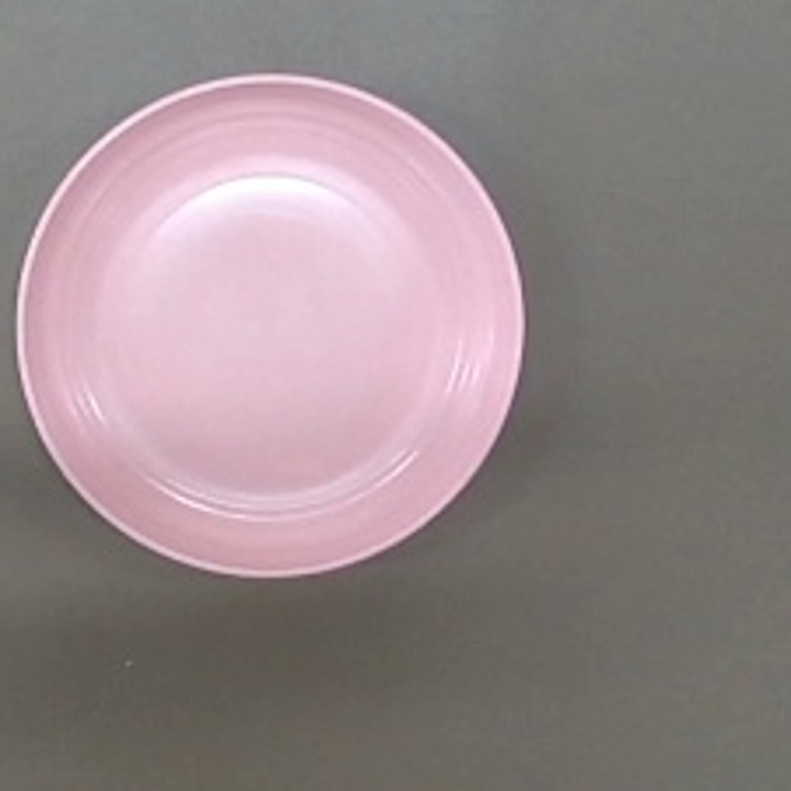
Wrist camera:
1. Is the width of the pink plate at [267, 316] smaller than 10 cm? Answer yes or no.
no
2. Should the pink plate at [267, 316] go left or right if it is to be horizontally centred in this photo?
right
